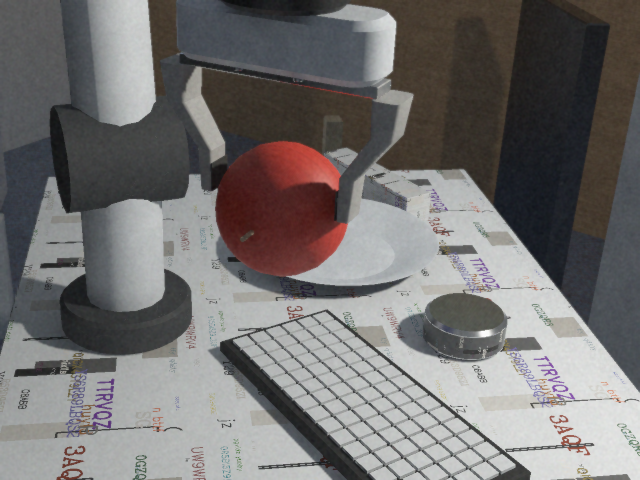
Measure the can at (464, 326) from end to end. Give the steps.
Actual size ≈ 8.2 cm
Opposite edges: (424, 320), (505, 333)
Size in pixels = sqrt((505 - 424)^2 + (333 - 320)^2) = 82 px
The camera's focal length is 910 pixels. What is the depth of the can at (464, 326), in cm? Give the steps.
Depth = focal length * actual size / size in pixels = 910 * 8.2 / 82 = 91.0 cm
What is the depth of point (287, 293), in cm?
102.8
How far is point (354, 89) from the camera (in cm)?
44.1
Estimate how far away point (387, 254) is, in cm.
111.7
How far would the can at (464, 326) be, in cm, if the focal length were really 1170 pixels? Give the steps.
Depth = focal length * actual size / size in pixels = 1170 * 8.2 / 82 = 117.0 cm
